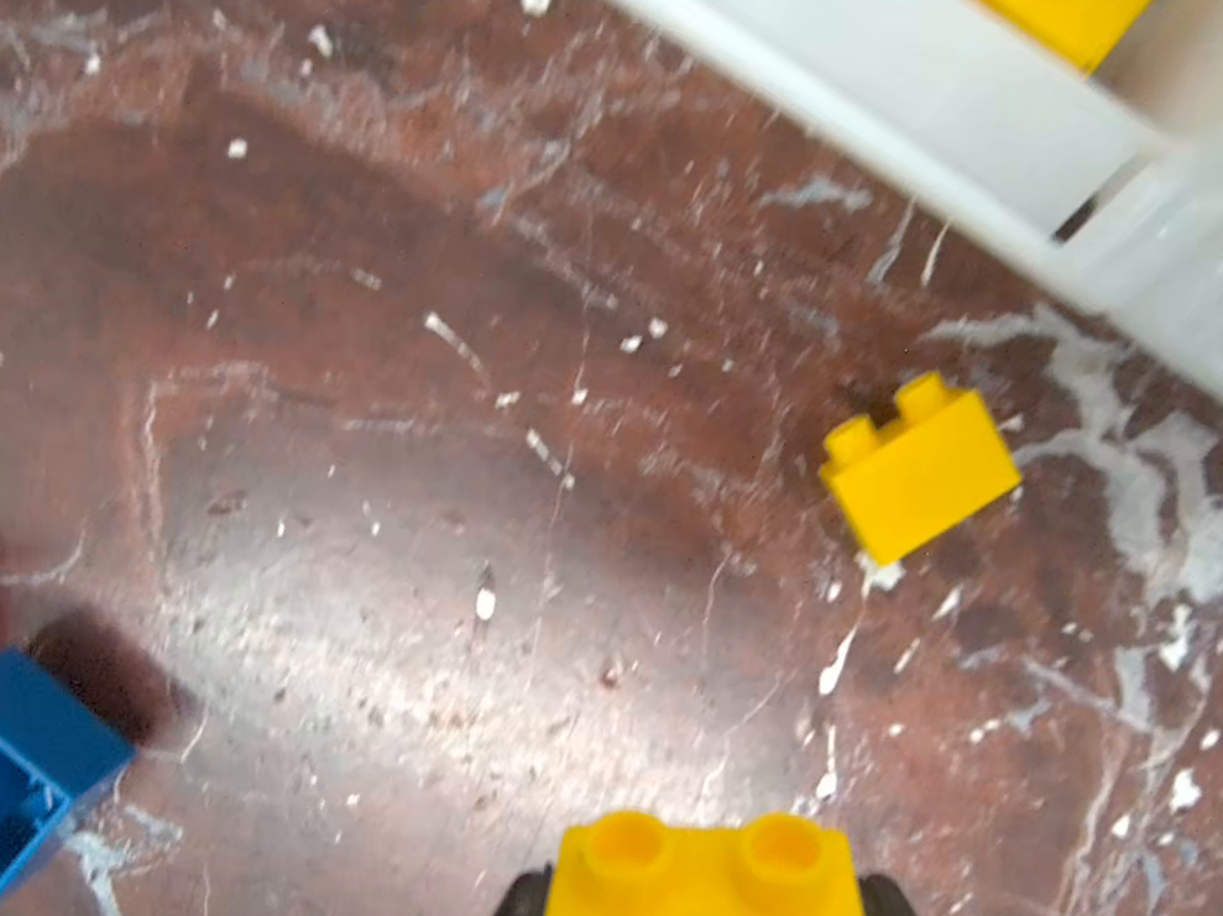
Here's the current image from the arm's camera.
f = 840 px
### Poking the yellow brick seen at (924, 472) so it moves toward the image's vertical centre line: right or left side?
Right

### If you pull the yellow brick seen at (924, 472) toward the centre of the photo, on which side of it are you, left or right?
Left

